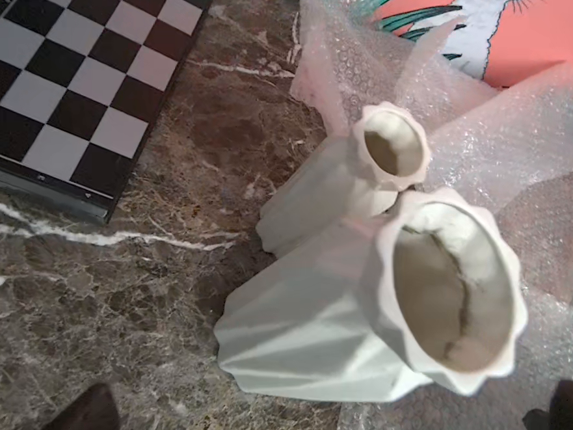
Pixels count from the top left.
range the surface at 121,293 to the surface at 506,13 = 50.3 cm.
nearer to lens (the surface at 551,337 / the surface at 210,349) = The surface at 210,349.
depth to the surface at 387,378 = 18.7 cm.
straight-line distance the surface at 494,15 to the surface at 187,229 = 42.9 cm.
